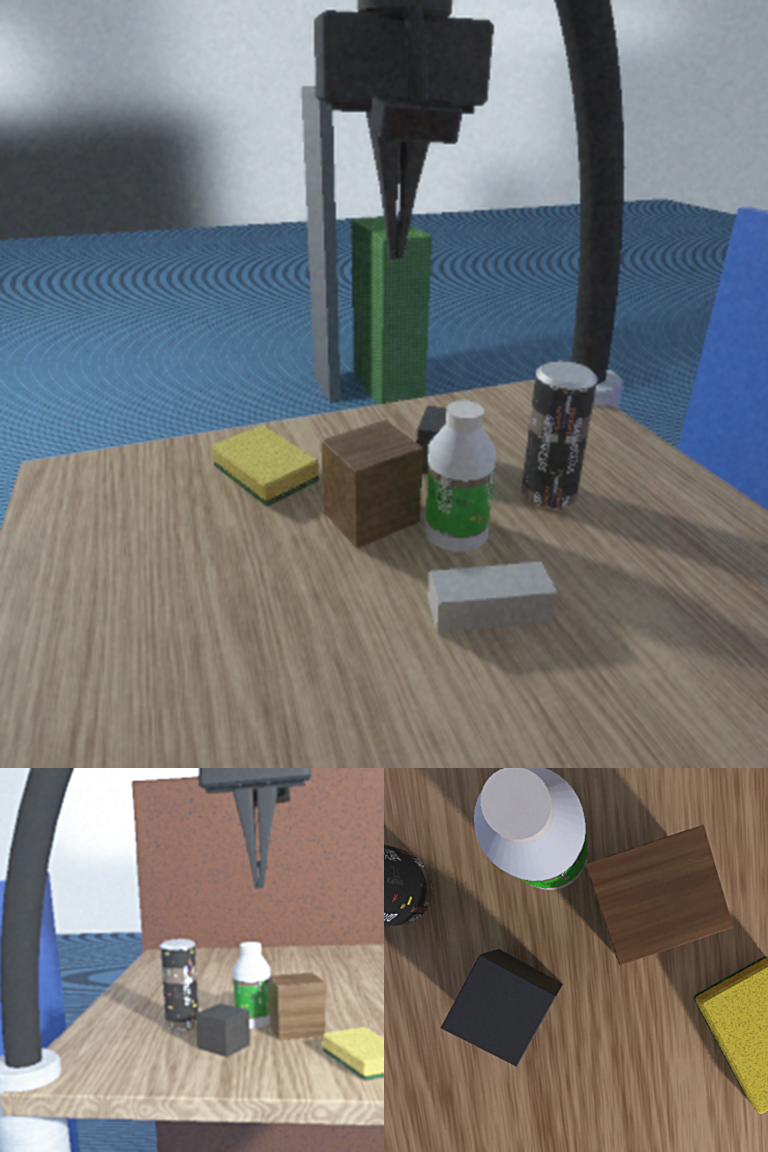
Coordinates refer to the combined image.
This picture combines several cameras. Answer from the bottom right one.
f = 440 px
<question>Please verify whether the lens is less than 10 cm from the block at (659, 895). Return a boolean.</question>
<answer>False</answer>
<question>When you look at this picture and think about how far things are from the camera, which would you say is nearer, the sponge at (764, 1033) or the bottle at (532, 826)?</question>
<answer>The bottle</answer>
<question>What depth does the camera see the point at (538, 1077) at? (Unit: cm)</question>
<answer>33.8 cm</answer>
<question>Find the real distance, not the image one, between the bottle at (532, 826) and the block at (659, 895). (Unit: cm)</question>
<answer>8.1 cm</answer>
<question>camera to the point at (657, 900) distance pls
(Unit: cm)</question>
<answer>24.1 cm</answer>
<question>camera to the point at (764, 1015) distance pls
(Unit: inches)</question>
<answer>11.8 in</answer>
